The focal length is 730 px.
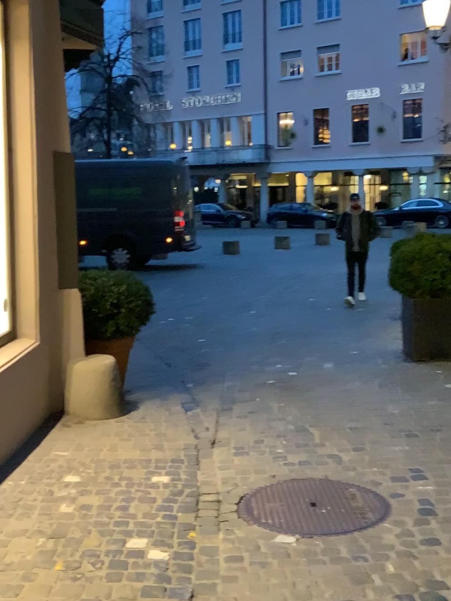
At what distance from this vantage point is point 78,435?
4740 mm

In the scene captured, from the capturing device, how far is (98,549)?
3.16m

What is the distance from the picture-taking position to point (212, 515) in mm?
3521

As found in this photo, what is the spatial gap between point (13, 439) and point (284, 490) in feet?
5.51

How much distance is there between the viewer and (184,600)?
2746 mm

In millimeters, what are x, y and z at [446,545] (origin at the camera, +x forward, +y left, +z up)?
(3073, -904, -1000)

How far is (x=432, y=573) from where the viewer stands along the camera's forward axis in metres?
2.85

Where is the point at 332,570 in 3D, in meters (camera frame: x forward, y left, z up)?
(2.93, -0.42, -1.04)

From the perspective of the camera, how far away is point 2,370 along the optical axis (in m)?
4.21

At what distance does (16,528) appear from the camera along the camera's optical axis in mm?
3337

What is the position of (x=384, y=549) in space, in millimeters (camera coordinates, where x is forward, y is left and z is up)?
(3082, -652, -1015)

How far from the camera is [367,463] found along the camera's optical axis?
4.15 meters

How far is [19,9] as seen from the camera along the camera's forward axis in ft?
15.4
